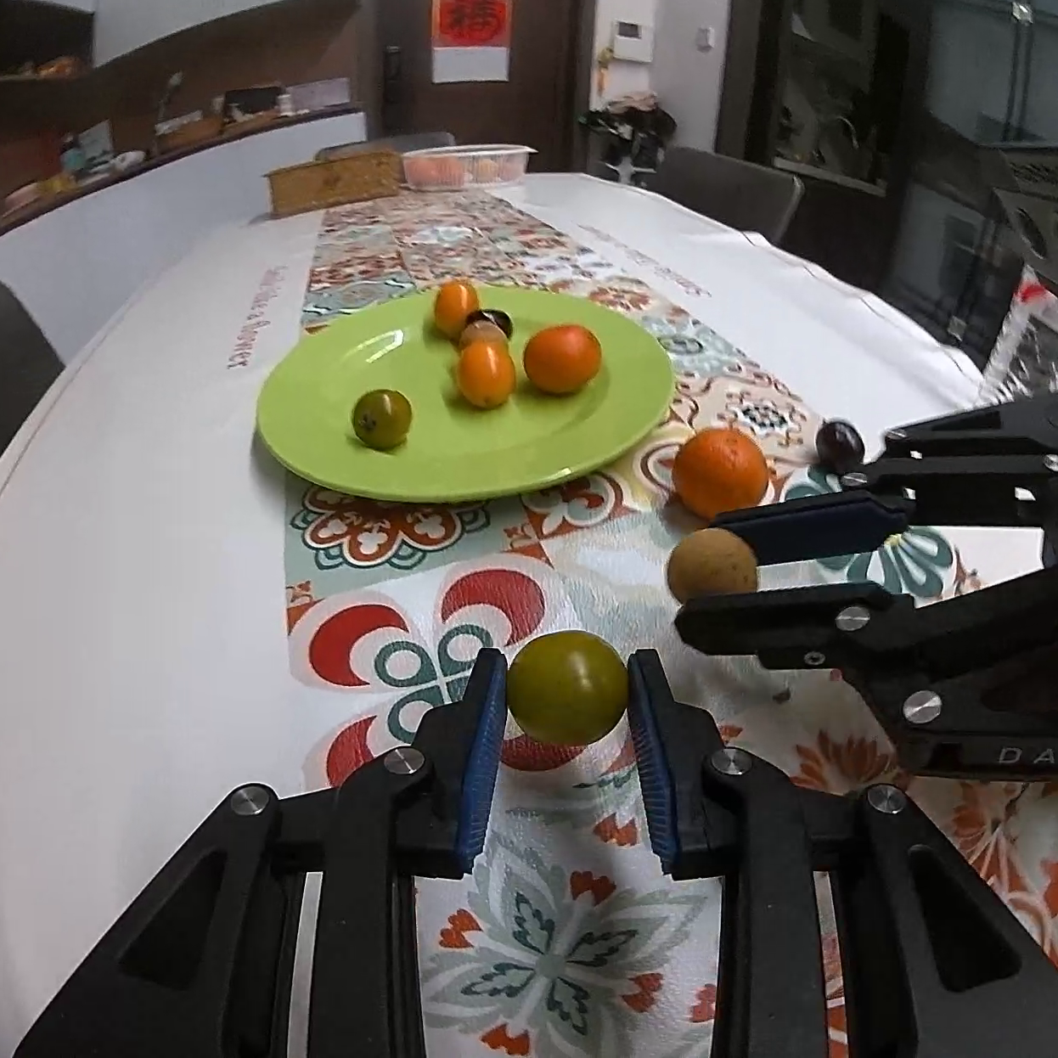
The estimated width of the orange tomato @ <560, 358> is 3.9cm.
From the viewpoint of this photo, the green plate is 22.7cm away.
The white basket and the tangerine @ <721, 469> differ in depth, and the closer of them is the tangerine.
Of the woven box @ <352, 178> and the orange tomato @ <560, 358>, the more remote from the camera is the woven box.
